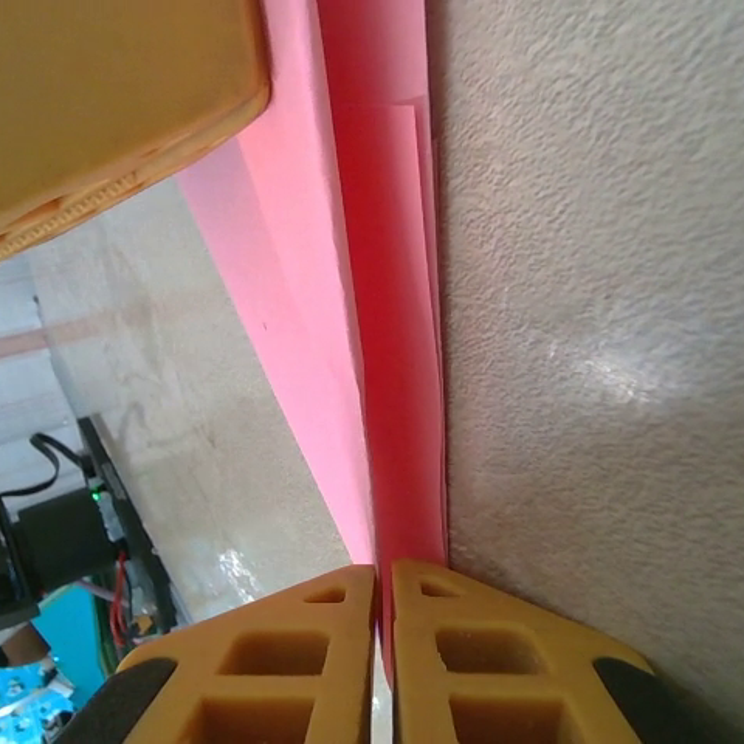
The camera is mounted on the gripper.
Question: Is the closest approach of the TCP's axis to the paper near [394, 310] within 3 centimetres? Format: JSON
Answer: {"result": false}

